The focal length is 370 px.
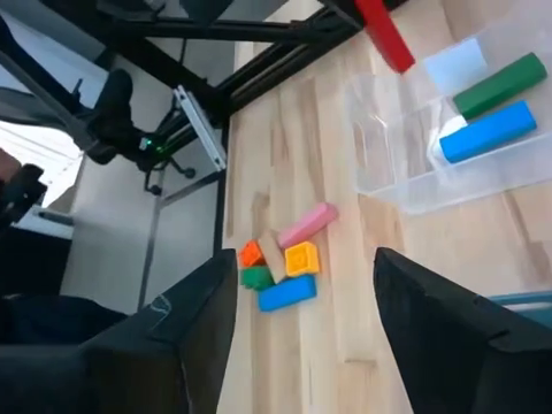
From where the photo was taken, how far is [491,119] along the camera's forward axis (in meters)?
0.331

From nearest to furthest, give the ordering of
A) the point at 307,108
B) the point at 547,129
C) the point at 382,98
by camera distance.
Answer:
1. the point at 547,129
2. the point at 382,98
3. the point at 307,108

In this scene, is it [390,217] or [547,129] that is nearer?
[547,129]

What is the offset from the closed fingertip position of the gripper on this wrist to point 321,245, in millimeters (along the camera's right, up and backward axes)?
(42, -27, -329)

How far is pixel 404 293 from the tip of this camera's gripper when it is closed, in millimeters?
29

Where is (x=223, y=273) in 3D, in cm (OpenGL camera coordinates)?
(-1.2, -1.5, -8.8)

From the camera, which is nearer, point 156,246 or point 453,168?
point 453,168

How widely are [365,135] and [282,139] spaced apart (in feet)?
0.473

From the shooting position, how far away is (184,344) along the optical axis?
0.061m

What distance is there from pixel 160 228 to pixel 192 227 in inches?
14.26

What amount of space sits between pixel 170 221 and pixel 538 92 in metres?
2.267

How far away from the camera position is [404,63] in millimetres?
279

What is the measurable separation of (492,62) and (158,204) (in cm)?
246.1

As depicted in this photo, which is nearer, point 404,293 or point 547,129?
point 404,293

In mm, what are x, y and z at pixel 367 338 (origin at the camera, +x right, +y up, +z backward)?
(88, -127, -361)

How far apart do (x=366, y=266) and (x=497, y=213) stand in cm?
13.2

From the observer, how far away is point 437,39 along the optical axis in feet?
1.400

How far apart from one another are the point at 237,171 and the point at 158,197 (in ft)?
7.118

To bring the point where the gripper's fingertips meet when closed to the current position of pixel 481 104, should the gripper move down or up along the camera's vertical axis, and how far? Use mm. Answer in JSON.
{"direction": "up", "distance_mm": 114}

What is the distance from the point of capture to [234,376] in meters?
0.459

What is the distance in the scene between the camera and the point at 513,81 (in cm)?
33.1

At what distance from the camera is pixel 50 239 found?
3010 mm

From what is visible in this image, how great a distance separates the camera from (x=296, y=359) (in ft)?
1.337

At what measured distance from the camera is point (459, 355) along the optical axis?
6.6 cm

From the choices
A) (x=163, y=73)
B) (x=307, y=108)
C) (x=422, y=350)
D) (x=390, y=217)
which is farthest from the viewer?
(x=163, y=73)

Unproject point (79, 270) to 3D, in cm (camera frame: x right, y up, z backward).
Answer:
(-159.4, -51.9, -303.4)

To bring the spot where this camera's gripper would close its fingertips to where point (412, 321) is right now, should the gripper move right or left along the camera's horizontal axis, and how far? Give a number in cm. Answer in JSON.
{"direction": "right", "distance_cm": 1.9}
